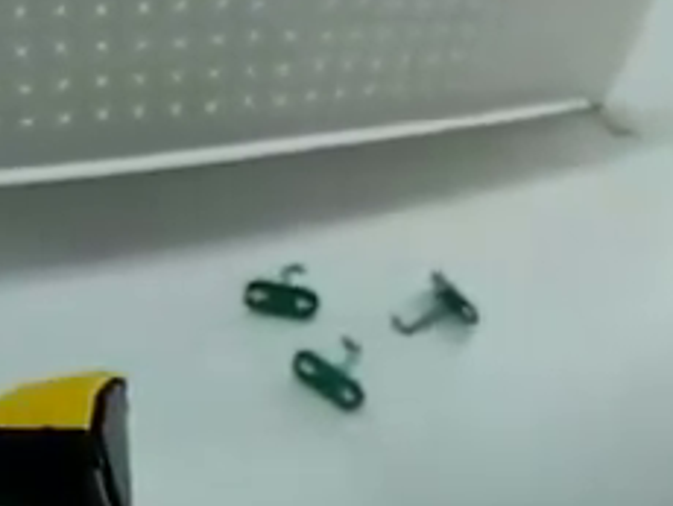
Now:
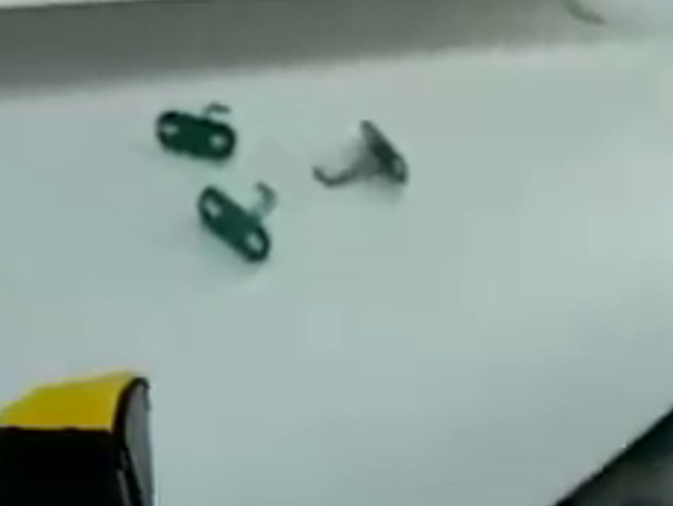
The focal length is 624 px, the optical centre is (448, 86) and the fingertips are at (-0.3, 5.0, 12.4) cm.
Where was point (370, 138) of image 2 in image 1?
[440, 287]
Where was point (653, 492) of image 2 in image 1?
out of view
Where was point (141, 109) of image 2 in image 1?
[225, 276]
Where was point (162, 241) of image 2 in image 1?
[261, 400]
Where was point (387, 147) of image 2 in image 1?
[457, 294]
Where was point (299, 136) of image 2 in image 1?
[375, 290]
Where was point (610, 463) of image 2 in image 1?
out of view
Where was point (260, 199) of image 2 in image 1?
[346, 353]
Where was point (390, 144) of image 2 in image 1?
[459, 291]
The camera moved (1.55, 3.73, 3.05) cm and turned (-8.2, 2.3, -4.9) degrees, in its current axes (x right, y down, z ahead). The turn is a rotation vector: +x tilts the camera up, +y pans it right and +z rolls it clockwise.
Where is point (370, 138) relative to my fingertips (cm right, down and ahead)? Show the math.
In image 1: (440, 287)
Lens distortion: too large to triangulate
Estimated depth ≈ 35.4 cm
Right of the camera = (x − centre x) × depth ÷ focal length = (370 − 448) × 35.4 ÷ 624 = -4.4 cm
Down from the camera = (y − centre y) × depth ÷ focal length = (138 − 86) × 35.4 ÷ 624 = 2.9 cm
From the fingertips = (right, down, depth) − fingertips = (-4.4, 2.9, 35.4) − (-0.3, 5.0, 12.4) = (-4.1, -2.1, 23.0) cm
Would closing now pinch that exact spot? no
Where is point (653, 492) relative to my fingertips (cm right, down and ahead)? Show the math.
In image 1: out of view, so can't triangulate
Estimated depth ≈ 24.4 cm
Right of the camera ≈ 10.0 cm
Down from the camera ≈ 19.8 cm
From the fingertips = (right, down, depth) − fingertips = (10.0, 19.8, 24.4) − (-0.3, 5.0, 12.4) = (10.3, 14.8, 12.0) cm
Would closing now pinch that exact spot? no
